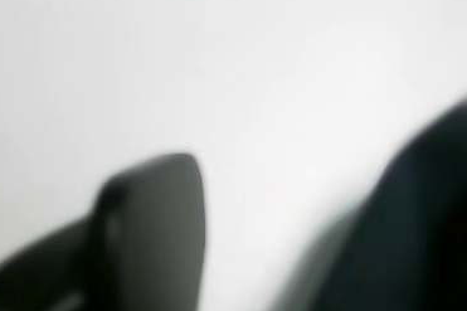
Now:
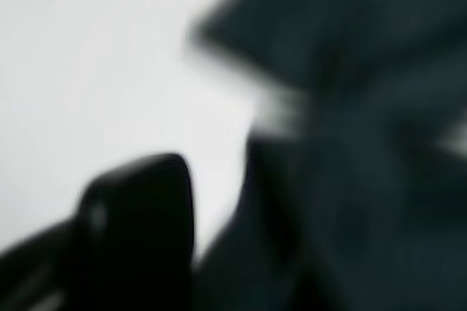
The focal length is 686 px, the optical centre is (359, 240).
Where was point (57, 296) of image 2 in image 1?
on the gripper
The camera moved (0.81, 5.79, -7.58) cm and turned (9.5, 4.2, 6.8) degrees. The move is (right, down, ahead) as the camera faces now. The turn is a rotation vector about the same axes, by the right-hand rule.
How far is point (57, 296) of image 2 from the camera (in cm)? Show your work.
Match in image 1: it moves with the camera, so can't triangulate
Depth ≈ 7.7 cm
